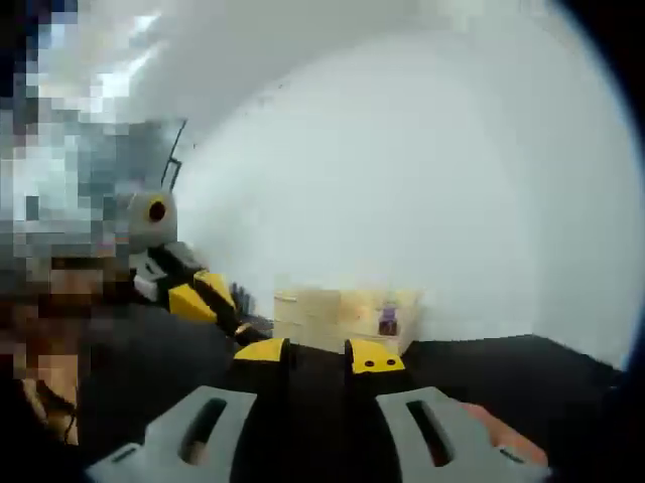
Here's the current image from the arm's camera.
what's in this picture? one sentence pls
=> A wrist-camera view of a gripper with yellow-tipped fingers in front of a pale wooden box on a dark surface, with a white wall behind it.
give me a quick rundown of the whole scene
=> Grey gripper fingers with yellow tips point at a pale, wood-coloured box that has a small purple item in it, all over a dark surface. A plain white wall fills most of the background. On the left there's a grey, black and yellow device that looks like another robot arm, and part of that side is pixelated.
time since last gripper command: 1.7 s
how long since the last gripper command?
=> It's been 1.7 s since the last gripper command.
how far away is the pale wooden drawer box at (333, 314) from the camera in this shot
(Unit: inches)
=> 22 inches
